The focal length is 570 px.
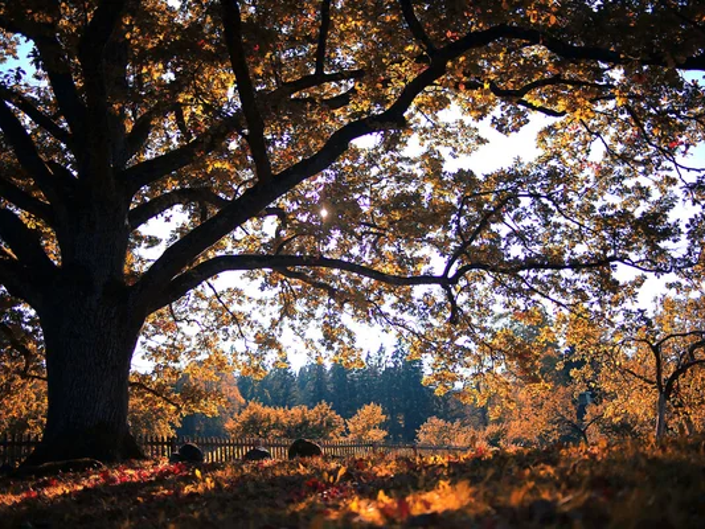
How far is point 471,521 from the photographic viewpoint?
8.34 feet

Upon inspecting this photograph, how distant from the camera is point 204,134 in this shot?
10185mm

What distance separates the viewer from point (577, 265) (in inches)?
482

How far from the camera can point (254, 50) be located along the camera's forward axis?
30.9 feet

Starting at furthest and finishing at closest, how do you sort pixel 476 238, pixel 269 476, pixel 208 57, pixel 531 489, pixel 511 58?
pixel 476 238 > pixel 511 58 > pixel 208 57 > pixel 269 476 > pixel 531 489

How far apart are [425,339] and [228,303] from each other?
7066mm

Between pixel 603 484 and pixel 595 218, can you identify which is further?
pixel 595 218

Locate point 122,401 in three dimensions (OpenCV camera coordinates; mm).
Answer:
(-4134, 2461, 10383)

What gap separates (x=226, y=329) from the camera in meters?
19.4

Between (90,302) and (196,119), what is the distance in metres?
4.07

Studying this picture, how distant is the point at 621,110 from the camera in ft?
39.0

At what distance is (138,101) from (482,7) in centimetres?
570

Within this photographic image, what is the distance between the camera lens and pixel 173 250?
34.7 feet

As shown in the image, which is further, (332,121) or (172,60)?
(332,121)

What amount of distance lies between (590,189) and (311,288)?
28.3ft

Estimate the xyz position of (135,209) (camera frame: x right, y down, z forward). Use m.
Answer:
(-4.73, -1.20, 12.60)

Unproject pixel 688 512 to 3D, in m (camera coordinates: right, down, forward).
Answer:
(1.51, 1.11, 2.54)

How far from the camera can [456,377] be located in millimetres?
16251

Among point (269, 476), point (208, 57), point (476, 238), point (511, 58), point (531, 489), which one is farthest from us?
point (476, 238)

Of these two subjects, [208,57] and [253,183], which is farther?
[253,183]

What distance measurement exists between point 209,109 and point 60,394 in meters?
5.54

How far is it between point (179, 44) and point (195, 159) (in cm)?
226

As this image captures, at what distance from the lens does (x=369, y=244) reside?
1481 cm
